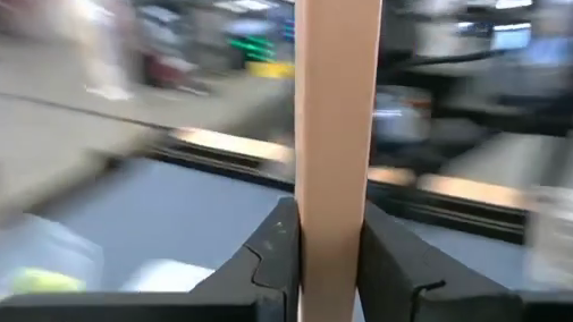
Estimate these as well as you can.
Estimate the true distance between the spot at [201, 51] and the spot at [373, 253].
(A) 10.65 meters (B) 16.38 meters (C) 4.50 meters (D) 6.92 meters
(C)
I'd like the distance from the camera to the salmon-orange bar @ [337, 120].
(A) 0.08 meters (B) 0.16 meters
(A)
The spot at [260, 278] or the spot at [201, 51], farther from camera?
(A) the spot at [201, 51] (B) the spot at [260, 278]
(A)
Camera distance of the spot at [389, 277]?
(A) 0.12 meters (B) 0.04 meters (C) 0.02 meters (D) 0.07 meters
(D)
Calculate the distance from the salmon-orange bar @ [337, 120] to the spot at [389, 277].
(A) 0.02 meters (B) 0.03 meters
(B)
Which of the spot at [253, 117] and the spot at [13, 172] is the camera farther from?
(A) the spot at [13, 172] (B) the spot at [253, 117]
(B)
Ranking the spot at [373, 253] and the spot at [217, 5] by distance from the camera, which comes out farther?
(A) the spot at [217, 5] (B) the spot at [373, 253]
(A)
